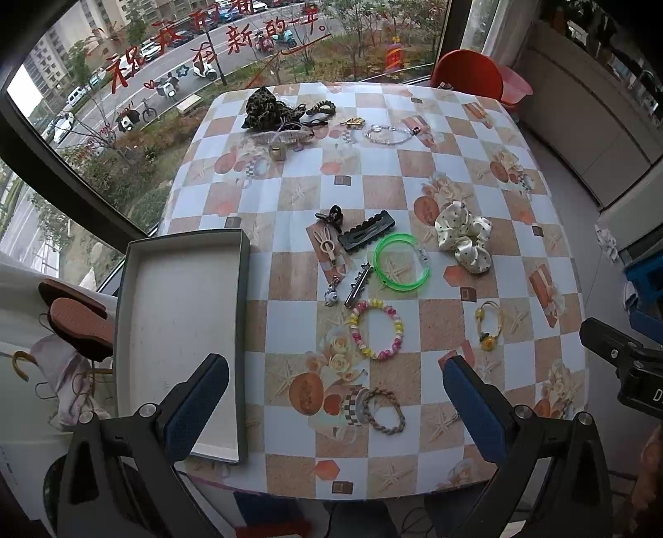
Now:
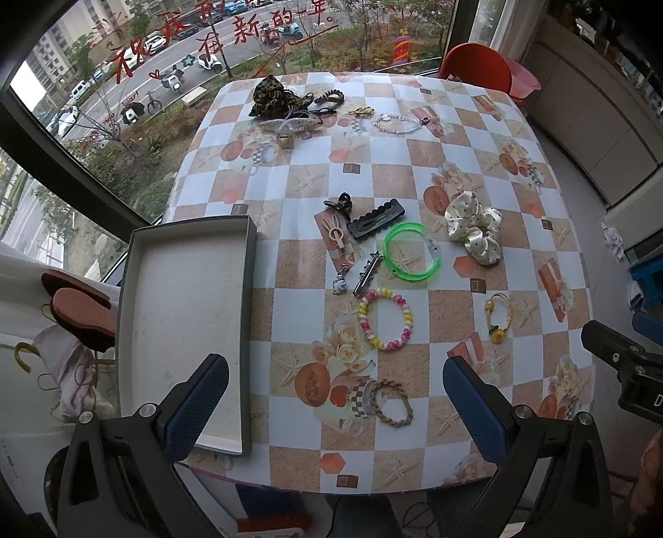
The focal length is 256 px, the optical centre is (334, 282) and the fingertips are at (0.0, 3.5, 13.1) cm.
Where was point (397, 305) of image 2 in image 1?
[388, 315]
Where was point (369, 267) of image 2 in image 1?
[359, 279]
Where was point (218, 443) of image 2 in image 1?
[215, 451]
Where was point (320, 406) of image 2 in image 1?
[314, 414]
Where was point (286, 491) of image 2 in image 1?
[283, 498]
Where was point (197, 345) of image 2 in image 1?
[194, 355]
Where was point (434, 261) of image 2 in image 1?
[424, 271]
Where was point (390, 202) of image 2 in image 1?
[380, 213]
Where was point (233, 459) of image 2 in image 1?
[230, 468]
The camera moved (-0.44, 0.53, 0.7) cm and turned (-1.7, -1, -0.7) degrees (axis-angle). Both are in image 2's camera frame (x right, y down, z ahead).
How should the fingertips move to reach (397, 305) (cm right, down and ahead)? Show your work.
Same point in image 1: (388, 315)
Lens distortion: small
Without the rotation = (388, 315) rotated by (1.7, 1, 0.7) degrees = (392, 308)
Parallax in x = 392 − 397 = -5 px, too small to triangulate
Depth by eye ≈ 30.3 cm
Right of the camera ≈ 7.7 cm
Down from the camera ≈ 2.8 cm
From the fingertips = (right, down, depth) − fingertips = (7.7, 2.8, 30.3) − (0.0, 3.5, 13.1) = (7.7, -0.7, 17.2) cm
If I closed now, would that point be between the fingertips? no
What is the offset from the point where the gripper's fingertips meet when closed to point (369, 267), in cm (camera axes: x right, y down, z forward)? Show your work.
Same point in image 1: (359, 279)
Lens distortion: small
Without the rotation = (359, 279) rotated by (1.7, 1, 0.7) degrees = (364, 272)
Parallax in x = 364 − 369 = -5 px, too small to triangulate
Depth by eye ≈ 31.0 cm
Right of the camera = (x − centre x) × depth ÷ focal length = (369 − 334) × 31.0 ÷ 256 = 4.2 cm
Down from the camera = (y − centre y) × depth ÷ focal length = (267 − 282) × 31.0 ÷ 256 = -1.8 cm
From the fingertips = (right, down, depth) − fingertips = (4.2, -1.8, 31.0) − (0.0, 3.5, 13.1) = (4.2, -5.3, 17.9) cm
If I closed now, would that point be between the fingertips? no
